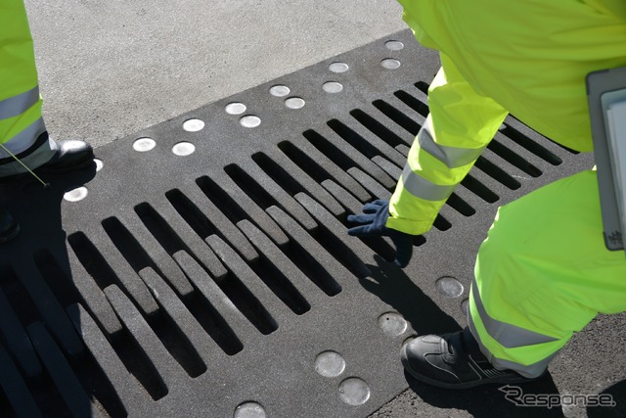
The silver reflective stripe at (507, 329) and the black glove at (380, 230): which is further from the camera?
The black glove, I'd say.
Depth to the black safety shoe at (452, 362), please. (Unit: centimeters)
201.9 centimeters.
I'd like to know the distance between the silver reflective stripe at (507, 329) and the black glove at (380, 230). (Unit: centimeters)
Somewhere around 45.1 centimeters.
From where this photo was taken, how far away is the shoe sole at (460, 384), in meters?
Approximately 2.030 meters.
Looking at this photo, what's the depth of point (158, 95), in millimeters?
That's 2802 millimeters.
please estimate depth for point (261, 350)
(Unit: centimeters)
Depth: 208.3 centimeters.
